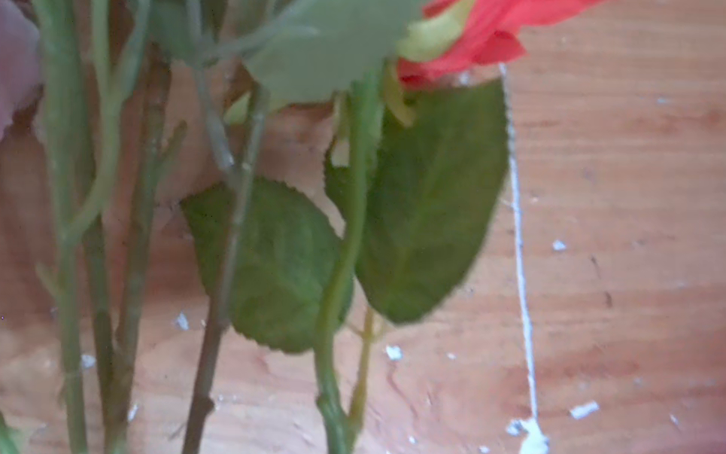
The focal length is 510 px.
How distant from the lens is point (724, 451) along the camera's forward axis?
21.0 centimetres

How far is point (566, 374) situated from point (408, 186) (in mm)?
103

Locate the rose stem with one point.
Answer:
(335,406)

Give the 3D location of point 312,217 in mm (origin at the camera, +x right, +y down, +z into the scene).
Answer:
(-12, -2, 117)

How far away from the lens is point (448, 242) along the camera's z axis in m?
0.11

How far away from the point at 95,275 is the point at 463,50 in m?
0.10

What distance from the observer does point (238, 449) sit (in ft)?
0.46

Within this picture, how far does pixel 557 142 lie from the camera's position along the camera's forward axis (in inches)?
6.94

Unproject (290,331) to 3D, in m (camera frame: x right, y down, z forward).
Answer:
(-0.017, 0.022, 0.112)

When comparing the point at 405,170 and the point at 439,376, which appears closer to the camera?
the point at 405,170

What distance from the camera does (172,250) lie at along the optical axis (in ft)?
0.43

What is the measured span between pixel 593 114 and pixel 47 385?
0.18 metres

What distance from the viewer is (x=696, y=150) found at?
197 mm

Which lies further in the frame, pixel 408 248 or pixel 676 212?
pixel 676 212

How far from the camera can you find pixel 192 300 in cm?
13.3

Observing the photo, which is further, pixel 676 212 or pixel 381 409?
pixel 676 212

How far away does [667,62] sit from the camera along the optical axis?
0.19 meters

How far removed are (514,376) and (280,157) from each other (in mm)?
100
